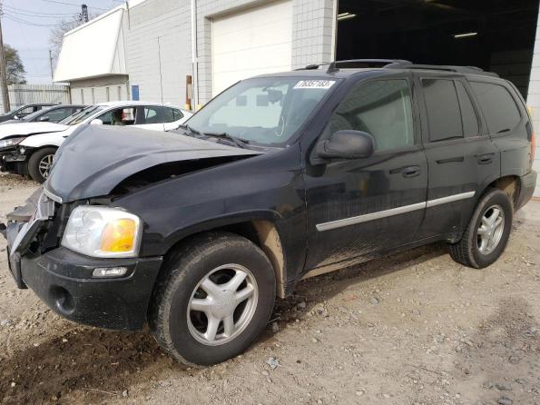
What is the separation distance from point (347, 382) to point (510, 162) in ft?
9.38

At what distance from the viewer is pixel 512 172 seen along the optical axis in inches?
175

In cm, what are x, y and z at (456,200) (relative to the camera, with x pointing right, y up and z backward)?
(160, 2, -396)

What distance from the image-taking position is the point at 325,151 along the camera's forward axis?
298cm

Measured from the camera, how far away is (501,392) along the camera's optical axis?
2701mm

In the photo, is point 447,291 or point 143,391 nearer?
point 143,391

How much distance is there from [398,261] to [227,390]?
8.68 ft

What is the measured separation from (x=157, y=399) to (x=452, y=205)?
9.22 ft

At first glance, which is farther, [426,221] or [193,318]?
[426,221]

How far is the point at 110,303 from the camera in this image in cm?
242

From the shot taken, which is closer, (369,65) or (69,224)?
(69,224)

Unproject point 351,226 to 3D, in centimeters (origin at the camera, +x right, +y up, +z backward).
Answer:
(58, -17, -324)

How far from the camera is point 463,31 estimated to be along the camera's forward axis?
19871 mm

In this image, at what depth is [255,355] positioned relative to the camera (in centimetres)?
299

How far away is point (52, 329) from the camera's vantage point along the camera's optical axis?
324 cm

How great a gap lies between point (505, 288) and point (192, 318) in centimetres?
292

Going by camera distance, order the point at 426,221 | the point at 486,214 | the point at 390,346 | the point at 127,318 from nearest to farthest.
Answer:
1. the point at 127,318
2. the point at 390,346
3. the point at 426,221
4. the point at 486,214

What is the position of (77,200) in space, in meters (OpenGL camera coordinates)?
(-1.06, 0.01, -2.52)

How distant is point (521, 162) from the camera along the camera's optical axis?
4562 millimetres

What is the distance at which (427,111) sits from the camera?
3.75m

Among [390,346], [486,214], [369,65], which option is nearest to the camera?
[390,346]

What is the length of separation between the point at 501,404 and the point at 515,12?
18311 millimetres

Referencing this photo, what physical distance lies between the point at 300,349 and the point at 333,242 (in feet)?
2.46
